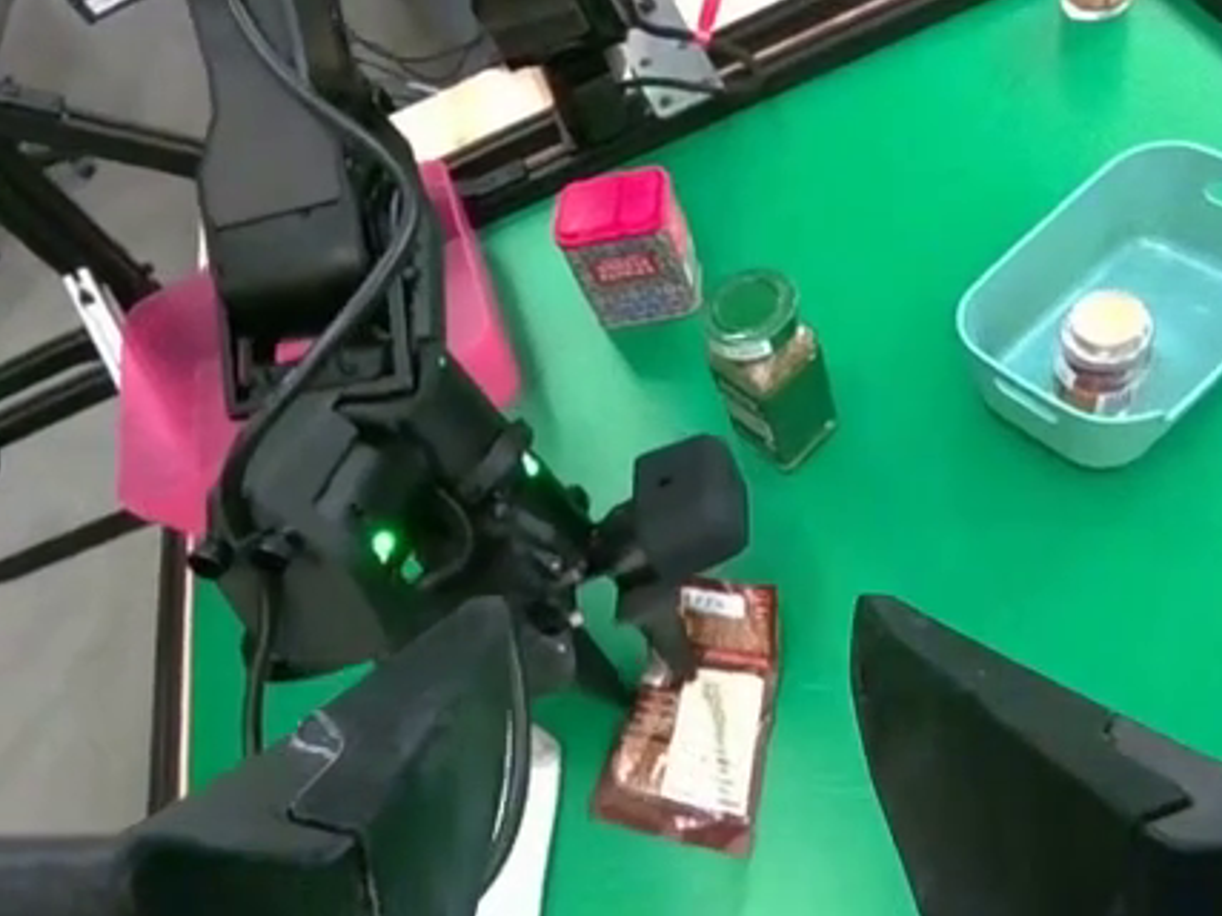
Input: Is the greenish jar at (768, 364) less than 90 mm wide?
Output: Yes.
Input: Hey, quick question: would the packet be narrow enough for the gripper if the fingers open to 100 mm?
Output: Yes.
Input: Relative to the photo, should the packet be pushed down or up so it arrives at the pink-topped jar at (631, 253)?
Output: Up.
Input: What vertical direction in the picture is the greenish jar at (768, 364) from the packet, up or down?
Output: Up.
